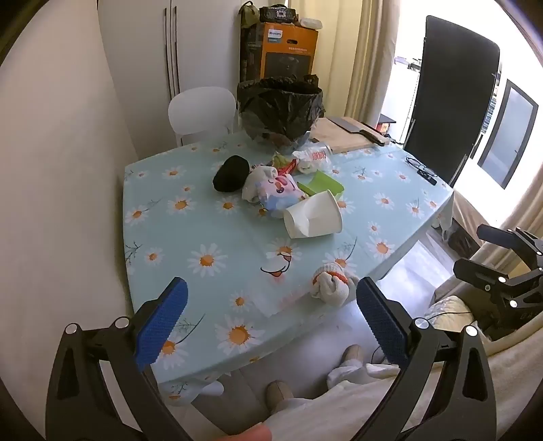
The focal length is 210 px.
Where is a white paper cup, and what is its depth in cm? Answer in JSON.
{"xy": [315, 216], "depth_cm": 35.4}
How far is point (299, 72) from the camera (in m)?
1.22
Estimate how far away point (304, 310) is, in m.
0.28
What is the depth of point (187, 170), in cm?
50.4
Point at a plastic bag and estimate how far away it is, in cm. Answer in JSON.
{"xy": [278, 109], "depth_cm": 44.4}
